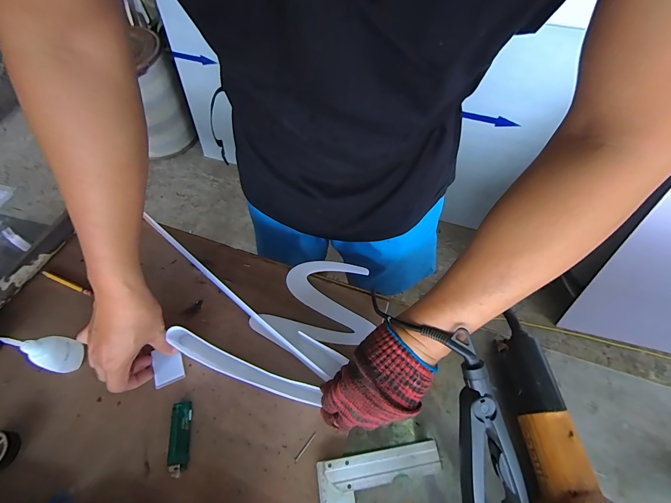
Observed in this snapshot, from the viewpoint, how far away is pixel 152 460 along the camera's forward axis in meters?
0.394

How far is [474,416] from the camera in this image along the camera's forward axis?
29.3cm

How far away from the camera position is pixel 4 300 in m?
0.480

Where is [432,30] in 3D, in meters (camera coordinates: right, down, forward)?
(0.060, -0.137, 0.197)

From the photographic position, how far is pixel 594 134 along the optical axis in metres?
0.224

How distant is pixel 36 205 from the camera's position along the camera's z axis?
1.530m

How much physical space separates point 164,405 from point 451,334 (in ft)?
1.242

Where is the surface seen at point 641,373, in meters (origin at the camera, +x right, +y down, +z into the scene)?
(1.072, 0.426, 1.111)

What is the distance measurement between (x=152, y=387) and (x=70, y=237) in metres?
0.311

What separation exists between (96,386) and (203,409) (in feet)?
0.512

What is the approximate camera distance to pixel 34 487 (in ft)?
1.218

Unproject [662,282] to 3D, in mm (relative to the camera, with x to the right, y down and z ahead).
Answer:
(1458, 137, 1416)

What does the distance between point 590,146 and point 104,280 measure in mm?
456

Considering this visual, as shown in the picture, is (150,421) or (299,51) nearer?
(299,51)

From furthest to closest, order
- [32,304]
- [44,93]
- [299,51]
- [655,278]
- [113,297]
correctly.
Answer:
[655,278], [32,304], [113,297], [44,93], [299,51]

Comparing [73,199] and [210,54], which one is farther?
[210,54]

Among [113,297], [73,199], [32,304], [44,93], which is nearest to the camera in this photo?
[44,93]

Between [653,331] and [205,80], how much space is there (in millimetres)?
2191

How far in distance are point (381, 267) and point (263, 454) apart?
360mm

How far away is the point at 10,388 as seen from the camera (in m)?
0.424

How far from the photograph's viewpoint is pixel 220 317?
0.479 m

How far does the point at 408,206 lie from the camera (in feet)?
1.598
